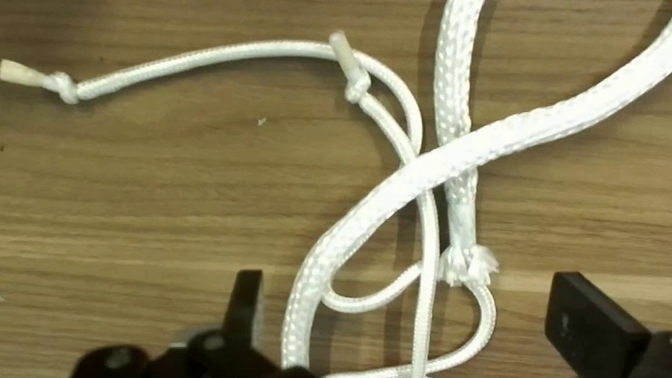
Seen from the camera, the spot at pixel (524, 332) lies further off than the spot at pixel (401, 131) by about four centimetres.
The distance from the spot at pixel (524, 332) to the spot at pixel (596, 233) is six centimetres.
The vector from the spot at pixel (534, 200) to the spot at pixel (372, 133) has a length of eight centimetres.
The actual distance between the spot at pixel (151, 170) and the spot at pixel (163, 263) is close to five centimetres.
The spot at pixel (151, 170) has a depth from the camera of twenty-four centimetres.
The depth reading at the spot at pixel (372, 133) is twenty-four centimetres.
